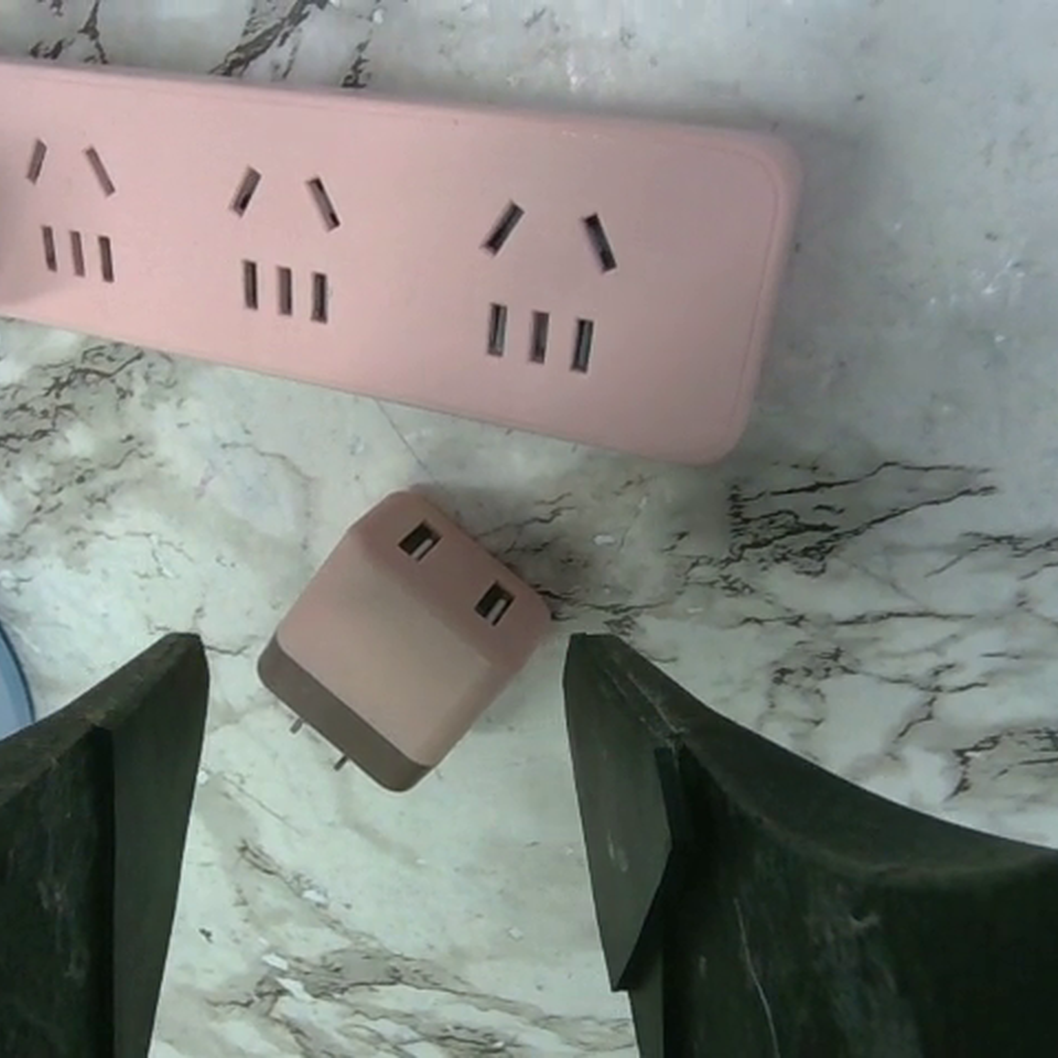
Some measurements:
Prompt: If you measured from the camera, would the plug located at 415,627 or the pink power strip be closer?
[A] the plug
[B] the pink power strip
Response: B

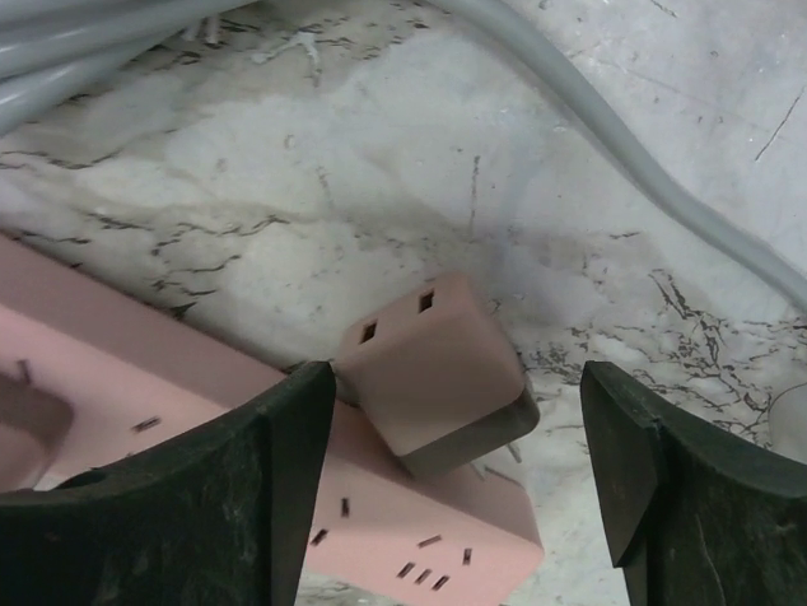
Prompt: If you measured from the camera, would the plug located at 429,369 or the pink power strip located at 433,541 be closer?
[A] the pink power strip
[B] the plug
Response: B

